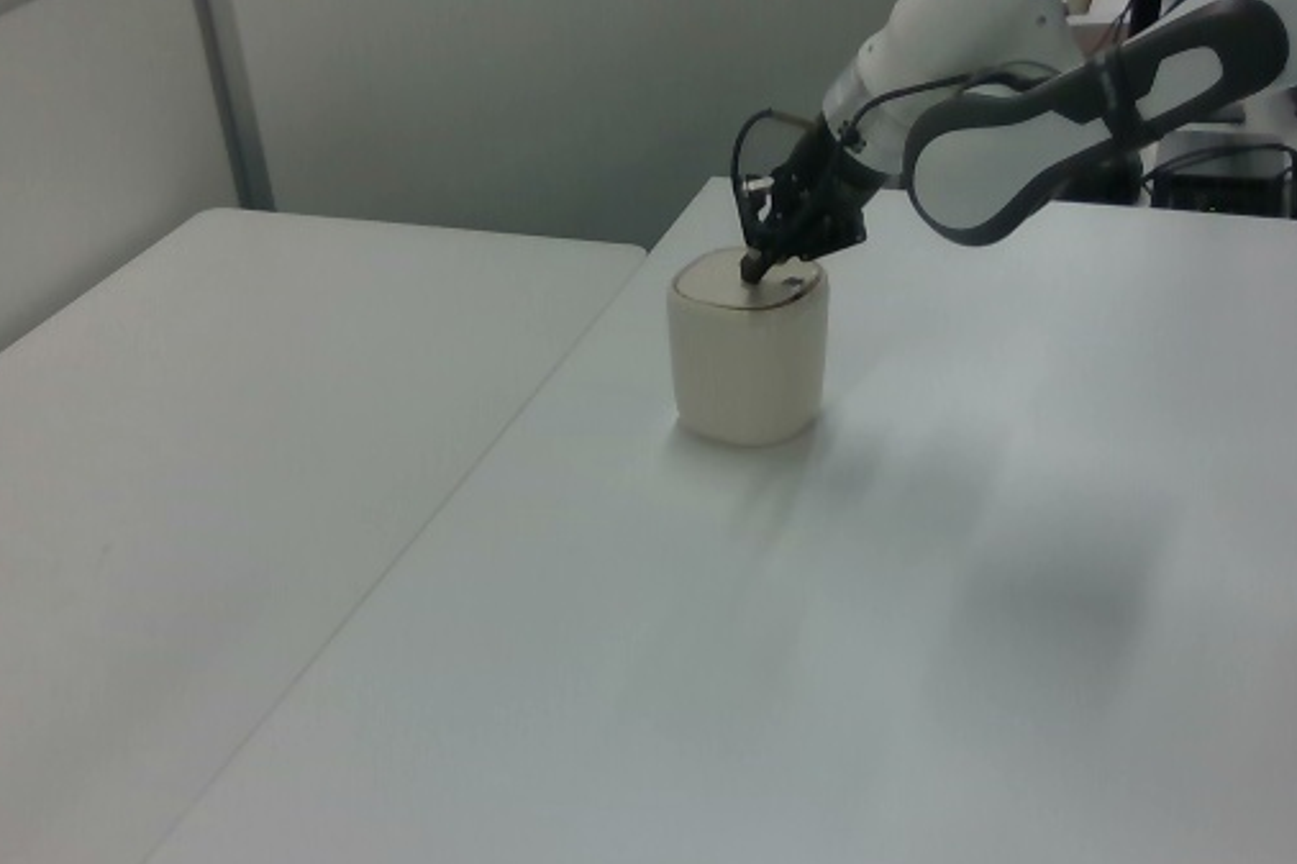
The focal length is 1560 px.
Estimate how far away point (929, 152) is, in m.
1.048
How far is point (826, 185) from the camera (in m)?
1.213
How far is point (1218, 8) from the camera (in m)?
0.930
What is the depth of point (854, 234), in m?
1.298
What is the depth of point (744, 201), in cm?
125.1
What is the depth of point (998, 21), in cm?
106.6
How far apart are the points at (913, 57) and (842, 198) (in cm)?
13.9
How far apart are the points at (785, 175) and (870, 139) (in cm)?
9.4
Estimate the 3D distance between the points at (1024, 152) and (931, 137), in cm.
6.5
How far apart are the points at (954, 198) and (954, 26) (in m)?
0.129
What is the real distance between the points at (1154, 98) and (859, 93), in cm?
24.8
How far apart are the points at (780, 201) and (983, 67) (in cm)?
20.8
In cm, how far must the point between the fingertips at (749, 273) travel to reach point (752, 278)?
1.0
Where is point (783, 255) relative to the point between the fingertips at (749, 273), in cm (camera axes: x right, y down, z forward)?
2.5, -0.7, -3.7
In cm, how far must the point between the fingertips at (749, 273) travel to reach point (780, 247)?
4.7
